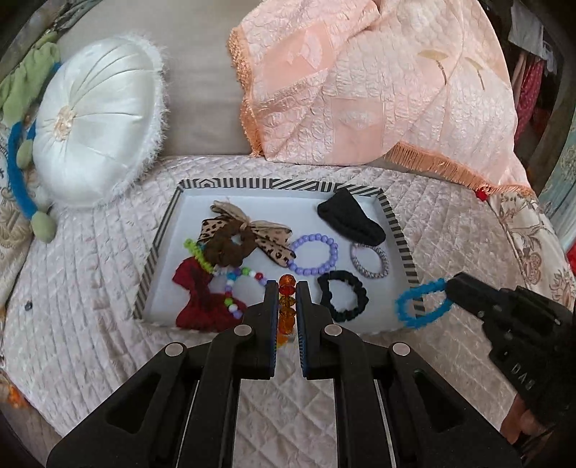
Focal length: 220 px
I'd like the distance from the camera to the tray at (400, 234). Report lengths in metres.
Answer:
0.286 metres.
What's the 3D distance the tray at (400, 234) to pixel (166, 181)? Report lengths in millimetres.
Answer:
417 millimetres.
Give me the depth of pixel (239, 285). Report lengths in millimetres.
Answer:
259 millimetres.
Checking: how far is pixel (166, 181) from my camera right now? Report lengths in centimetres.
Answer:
37.8 centimetres.
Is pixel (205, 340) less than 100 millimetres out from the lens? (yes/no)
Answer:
No.
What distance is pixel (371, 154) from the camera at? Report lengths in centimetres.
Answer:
40.5 centimetres.
